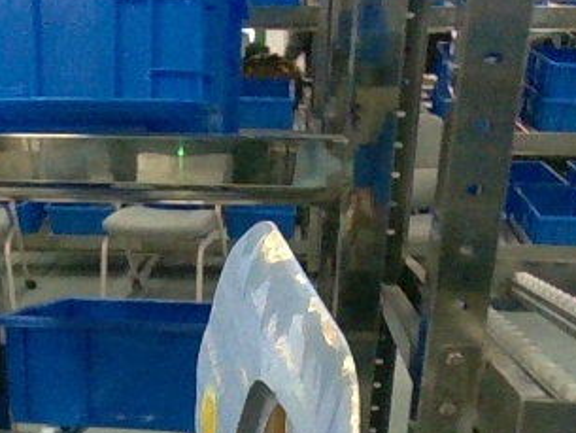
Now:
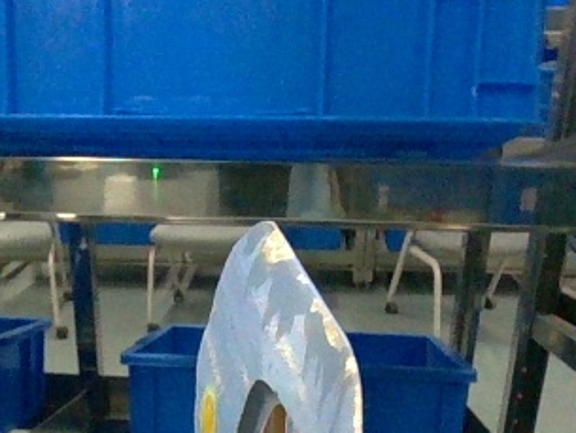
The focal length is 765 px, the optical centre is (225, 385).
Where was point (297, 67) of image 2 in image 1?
[16, 58]
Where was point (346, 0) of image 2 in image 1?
[50, 7]
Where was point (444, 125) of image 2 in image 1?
[131, 104]
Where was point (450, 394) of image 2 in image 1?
hidden
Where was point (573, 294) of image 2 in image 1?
[412, 266]
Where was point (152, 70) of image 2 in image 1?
out of view
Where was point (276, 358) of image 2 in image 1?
moved
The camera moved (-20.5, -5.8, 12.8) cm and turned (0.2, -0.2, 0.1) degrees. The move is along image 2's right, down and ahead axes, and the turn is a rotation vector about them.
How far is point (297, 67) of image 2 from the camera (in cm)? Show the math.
Same point in image 1: (16, 58)
Lens distortion: small
With the camera's turn undone = (16, 58) rotated by (-0.2, 0.2, -0.1) degrees = (19, 62)
Shift in x = 19 - 297 = -278 px
Pixels from centre = 19 - 225 = -206 px
Depth = (focal length × move right - pixels from centre × move ahead) / shift = (765 × (-20.5) - (-206) × 12.8) / (-278) = (-15682.5 - (-2636.8)) / (-278) = -13045.7 / (-278) = 46.9 cm
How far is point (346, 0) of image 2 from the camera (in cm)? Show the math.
Same point in image 1: (50, 7)
Lens distortion: small
With the camera's turn undone = (50, 7) rotated by (-0.2, 0.2, -0.1) degrees = (52, 11)
Shift in x = 52 - 346 = -294 px
Pixels from centre = 52 - 225 = -173 px
Depth = (focal length × move right - pixels from centre × move ahead) / shift = (765 × (-20.5) - (-173) × 12.8) / (-294) = (-15682.5 - (-2214.4)) / (-294) = -13468.1 / (-294) = 45.8 cm
